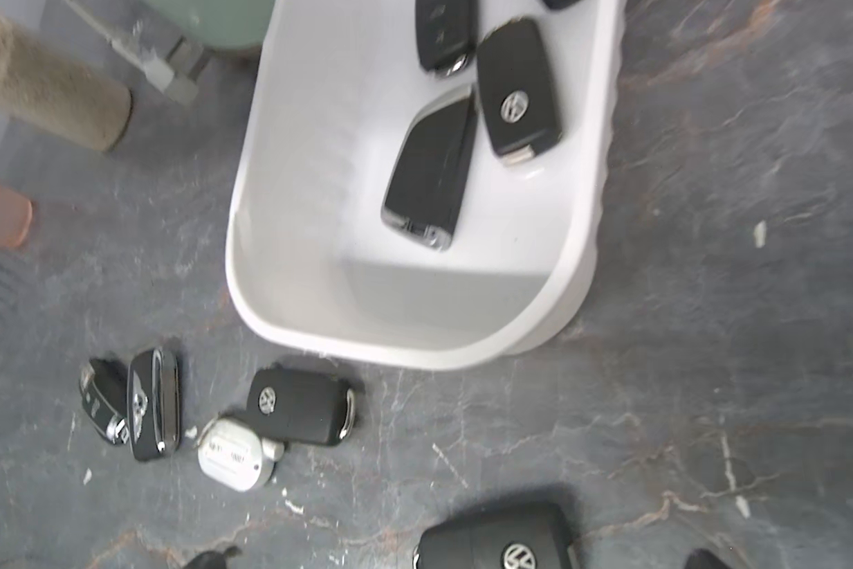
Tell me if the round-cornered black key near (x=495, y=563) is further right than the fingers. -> yes
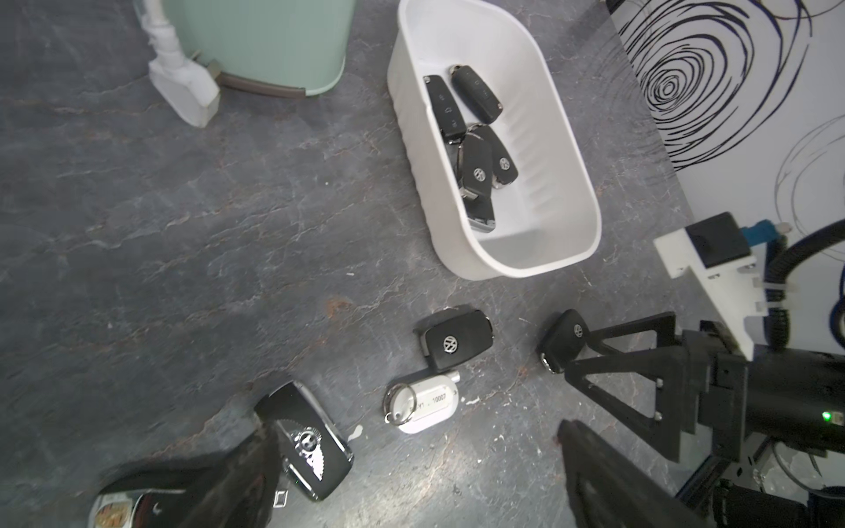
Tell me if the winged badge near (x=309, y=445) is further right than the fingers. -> no
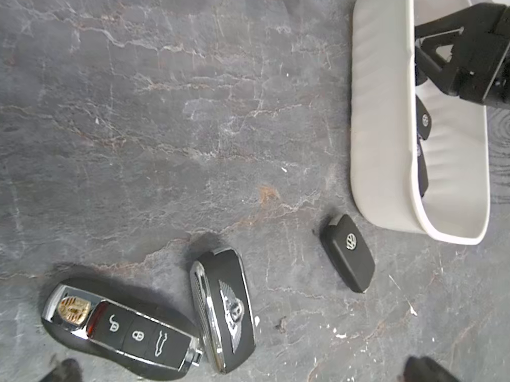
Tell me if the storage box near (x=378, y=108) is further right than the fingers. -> yes
